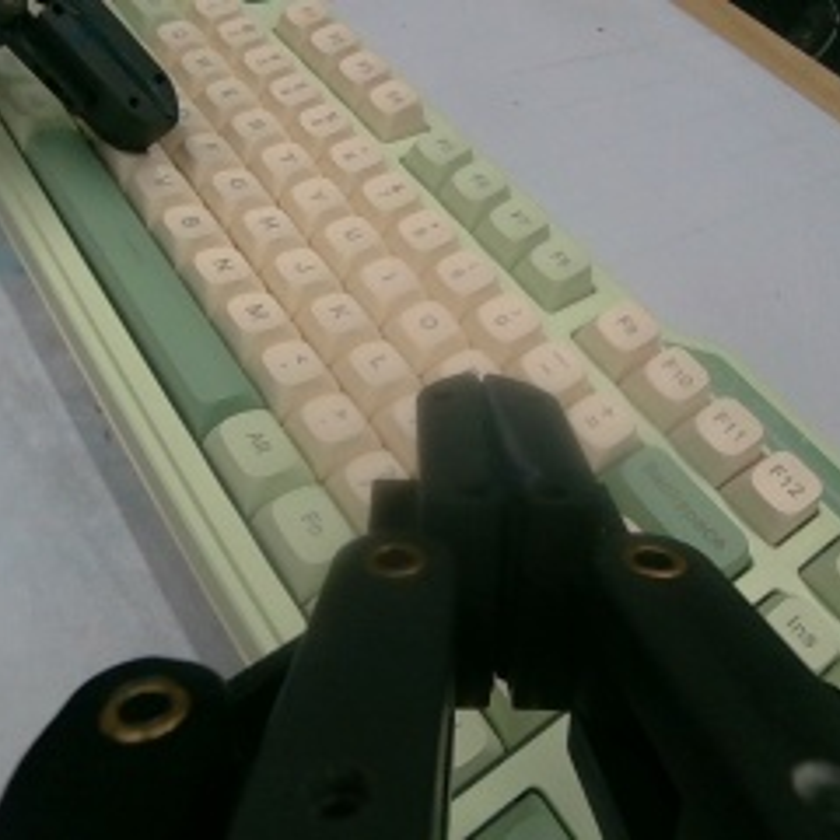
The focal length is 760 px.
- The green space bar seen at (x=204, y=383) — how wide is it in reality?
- approximately 1.7 centimetres
